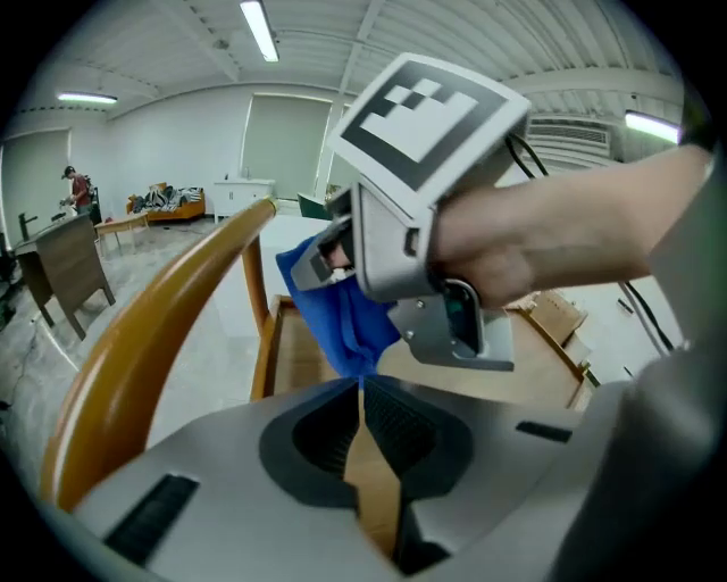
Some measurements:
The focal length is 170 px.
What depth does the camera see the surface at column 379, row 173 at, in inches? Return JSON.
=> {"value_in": 3}
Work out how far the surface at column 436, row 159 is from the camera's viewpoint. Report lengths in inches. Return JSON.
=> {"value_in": 2}
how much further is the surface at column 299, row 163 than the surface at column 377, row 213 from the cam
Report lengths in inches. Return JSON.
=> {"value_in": 108}
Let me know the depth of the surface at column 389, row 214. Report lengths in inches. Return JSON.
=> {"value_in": 3}
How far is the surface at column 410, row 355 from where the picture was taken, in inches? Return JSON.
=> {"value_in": 9}
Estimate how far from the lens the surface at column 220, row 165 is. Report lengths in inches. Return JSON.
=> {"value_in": 89}
